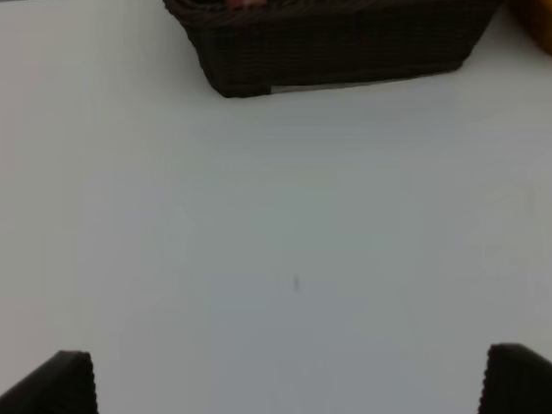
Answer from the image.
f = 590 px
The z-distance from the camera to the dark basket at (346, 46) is 50.3 cm.
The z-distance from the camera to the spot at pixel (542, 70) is 57.6 cm.
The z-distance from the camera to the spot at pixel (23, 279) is 41.4 cm.
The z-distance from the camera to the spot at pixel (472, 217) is 46.4 cm.
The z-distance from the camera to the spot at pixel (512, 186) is 48.5 cm.
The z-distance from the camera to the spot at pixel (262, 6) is 45.3 cm.
